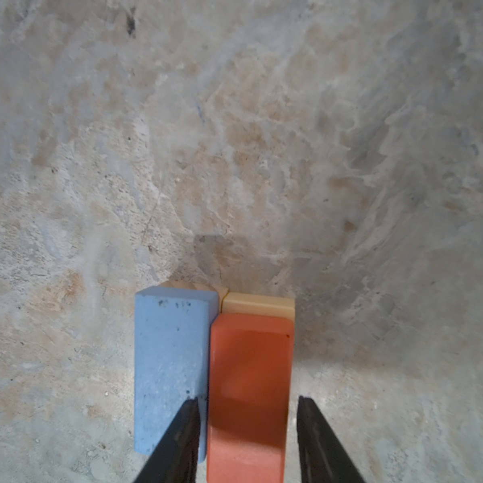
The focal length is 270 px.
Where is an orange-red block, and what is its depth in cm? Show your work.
Location: (251, 341)
Edge pixels: (208, 397), (288, 401)
Apparent size = sqrt((288 - 208)^2 + (401 - 397)^2) = 80 px
Actual size: about 2.9 cm
Distance from the camera = focal length * actual size / apparent size = 270 * 2.9 / 80 = 9.8 cm
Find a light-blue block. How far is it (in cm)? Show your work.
Location: (176, 314)
Edge pixels: (134, 370), (207, 376)
Apparent size = sqrt((207 - 134)^2 + (376 - 370)^2) = 73 px
Actual size: about 2.9 cm
Distance from the camera = focal length * actual size / apparent size = 270 * 2.9 / 73 = 10.7 cm
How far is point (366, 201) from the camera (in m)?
0.113
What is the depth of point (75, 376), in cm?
14.2
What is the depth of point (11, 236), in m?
0.138
